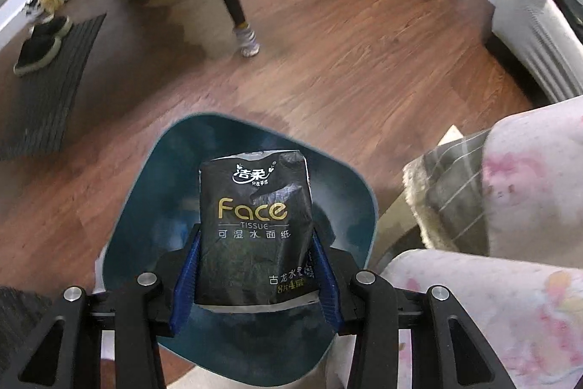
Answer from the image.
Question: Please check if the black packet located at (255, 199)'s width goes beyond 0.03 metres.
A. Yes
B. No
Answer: A

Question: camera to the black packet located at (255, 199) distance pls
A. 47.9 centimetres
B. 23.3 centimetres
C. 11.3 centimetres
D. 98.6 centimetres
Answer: C

